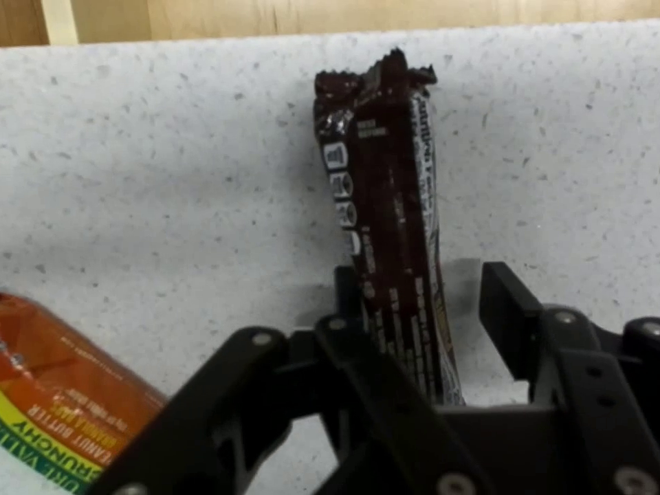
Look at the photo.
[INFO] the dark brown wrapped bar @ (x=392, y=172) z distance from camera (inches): 5
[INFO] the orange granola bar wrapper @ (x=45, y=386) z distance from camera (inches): 7
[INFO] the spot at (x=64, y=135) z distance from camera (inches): 6
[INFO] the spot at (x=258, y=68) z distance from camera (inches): 6
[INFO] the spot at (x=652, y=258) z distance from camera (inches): 7
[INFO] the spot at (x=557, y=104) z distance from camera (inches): 6
